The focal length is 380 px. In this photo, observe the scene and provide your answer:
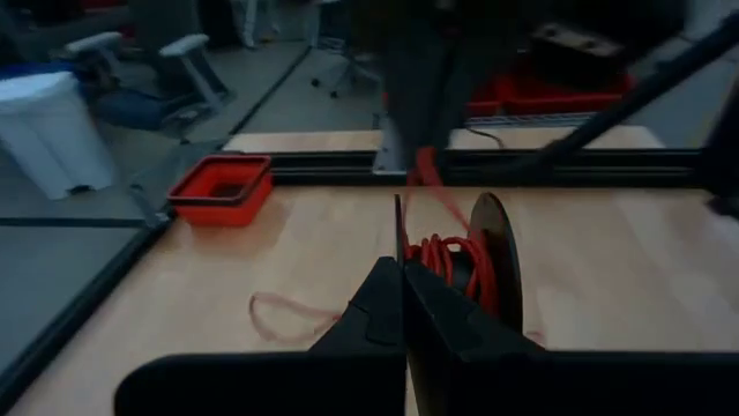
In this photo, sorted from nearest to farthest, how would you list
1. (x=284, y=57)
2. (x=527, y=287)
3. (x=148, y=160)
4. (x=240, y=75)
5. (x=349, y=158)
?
(x=527, y=287) < (x=349, y=158) < (x=148, y=160) < (x=240, y=75) < (x=284, y=57)

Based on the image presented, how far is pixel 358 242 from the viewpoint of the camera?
0.463m

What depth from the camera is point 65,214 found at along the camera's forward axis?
2016mm

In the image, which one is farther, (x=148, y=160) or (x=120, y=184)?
(x=148, y=160)

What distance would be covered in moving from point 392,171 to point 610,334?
0.324 meters

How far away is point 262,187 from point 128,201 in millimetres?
1939

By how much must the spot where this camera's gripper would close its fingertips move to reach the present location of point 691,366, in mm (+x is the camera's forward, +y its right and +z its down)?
(-74, 21, -4)

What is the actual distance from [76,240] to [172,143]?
38.00 inches

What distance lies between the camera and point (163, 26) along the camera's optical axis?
5.834 feet

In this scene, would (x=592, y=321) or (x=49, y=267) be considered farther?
(x=49, y=267)

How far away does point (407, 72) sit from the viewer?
0.478ft

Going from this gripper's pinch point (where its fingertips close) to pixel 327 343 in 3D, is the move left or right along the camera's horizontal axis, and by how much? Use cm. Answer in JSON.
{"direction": "left", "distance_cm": 1.7}

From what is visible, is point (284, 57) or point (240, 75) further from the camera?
point (284, 57)

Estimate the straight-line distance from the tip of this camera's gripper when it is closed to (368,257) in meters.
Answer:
0.331

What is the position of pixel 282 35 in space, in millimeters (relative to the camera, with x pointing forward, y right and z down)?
(4555, -1097, -2153)

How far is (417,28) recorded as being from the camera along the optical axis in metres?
0.141

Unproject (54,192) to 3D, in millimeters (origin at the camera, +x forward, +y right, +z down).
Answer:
(2128, -1826, -108)

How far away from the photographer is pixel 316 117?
2644mm

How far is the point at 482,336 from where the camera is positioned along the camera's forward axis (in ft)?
0.206

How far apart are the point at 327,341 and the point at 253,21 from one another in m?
5.131

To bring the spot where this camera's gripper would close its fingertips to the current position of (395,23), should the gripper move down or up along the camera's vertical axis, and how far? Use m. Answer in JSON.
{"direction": "up", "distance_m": 0.091}

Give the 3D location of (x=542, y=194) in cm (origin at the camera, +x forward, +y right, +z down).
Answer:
(50.1, 22.9, -2.2)

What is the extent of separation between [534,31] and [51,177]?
105.55 inches

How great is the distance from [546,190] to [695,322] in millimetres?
224

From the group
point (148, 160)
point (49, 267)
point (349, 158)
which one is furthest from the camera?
point (148, 160)

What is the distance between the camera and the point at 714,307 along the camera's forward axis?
0.342m

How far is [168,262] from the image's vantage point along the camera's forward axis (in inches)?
18.26
